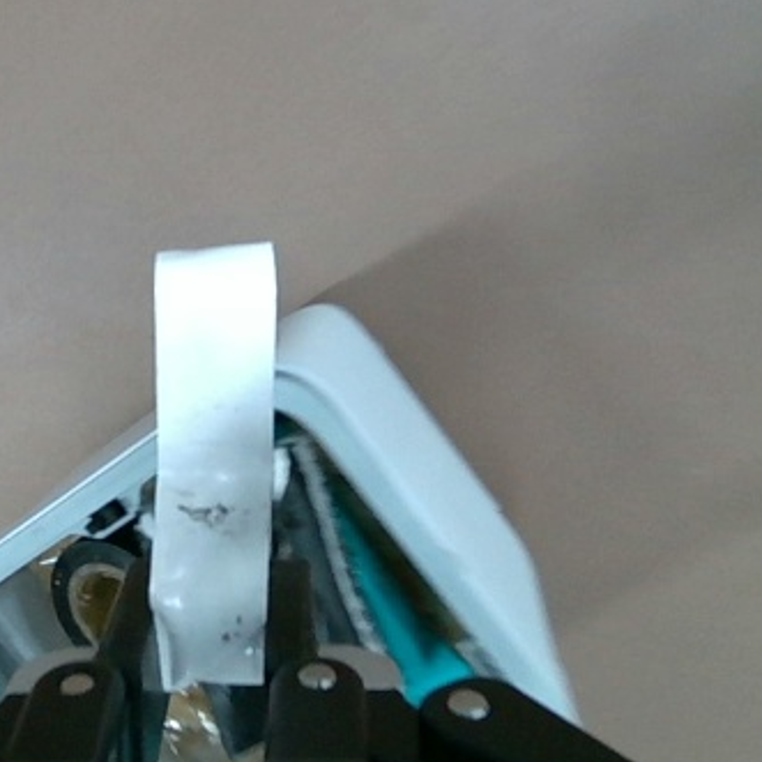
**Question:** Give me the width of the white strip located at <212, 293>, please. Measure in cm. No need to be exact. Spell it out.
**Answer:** Two centimetres

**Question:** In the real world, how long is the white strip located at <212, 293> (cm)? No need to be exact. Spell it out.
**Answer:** Seven centimetres

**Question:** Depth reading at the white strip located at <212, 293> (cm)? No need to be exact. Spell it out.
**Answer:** Fourteen centimetres

